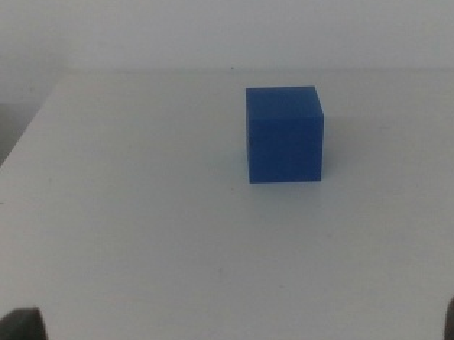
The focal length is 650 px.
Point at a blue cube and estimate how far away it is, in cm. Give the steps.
Pixel: (284, 107)
Edge pixels: (283, 87), (287, 181)
Apparent span = √((287 − 283)² + (181 − 87)²) = 94 px
True span ≈ 6.6 cm
Depth = focal length × true span / apparent span = 650 × 6.6 / 94 = 45.6 cm
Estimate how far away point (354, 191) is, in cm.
44.7
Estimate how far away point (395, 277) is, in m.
0.368
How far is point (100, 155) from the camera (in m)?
0.505
